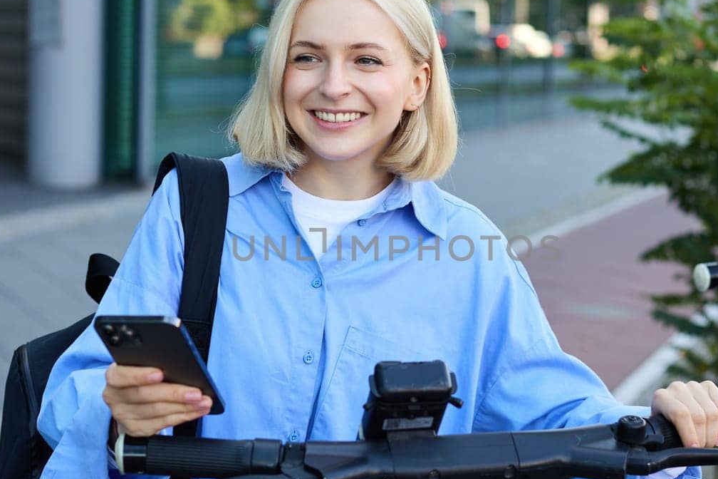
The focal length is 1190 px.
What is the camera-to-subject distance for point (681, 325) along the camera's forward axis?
4.15 m

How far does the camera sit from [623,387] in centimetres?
619

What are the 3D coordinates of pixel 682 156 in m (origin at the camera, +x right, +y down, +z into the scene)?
(1.11, -0.28, 4.05)

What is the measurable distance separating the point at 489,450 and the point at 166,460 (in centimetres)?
37

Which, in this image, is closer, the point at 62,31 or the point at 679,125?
the point at 679,125

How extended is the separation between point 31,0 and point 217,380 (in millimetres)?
8739

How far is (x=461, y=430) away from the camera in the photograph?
181 cm

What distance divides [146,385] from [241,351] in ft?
1.49

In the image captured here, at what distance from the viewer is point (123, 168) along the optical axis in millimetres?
10505

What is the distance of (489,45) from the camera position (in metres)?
17.4

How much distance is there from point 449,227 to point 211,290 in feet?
1.33

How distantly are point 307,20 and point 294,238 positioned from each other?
338 millimetres

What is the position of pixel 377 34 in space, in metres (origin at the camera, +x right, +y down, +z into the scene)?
(0.03, -0.32, 1.84)

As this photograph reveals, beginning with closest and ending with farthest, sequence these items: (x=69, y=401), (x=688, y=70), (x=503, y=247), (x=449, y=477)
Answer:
(x=449, y=477)
(x=69, y=401)
(x=503, y=247)
(x=688, y=70)

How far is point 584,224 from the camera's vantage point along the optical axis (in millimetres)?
10937

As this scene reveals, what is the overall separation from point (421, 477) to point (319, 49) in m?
0.78

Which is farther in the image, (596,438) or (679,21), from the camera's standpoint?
(679,21)

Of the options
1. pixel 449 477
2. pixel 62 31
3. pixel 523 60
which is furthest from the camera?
pixel 523 60

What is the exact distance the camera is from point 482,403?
6.15 feet

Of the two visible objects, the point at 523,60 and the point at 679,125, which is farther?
the point at 523,60

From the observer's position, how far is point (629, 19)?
4.03 metres

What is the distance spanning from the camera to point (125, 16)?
405 inches

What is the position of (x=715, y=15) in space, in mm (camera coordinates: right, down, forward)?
(1227, -771, 4075)
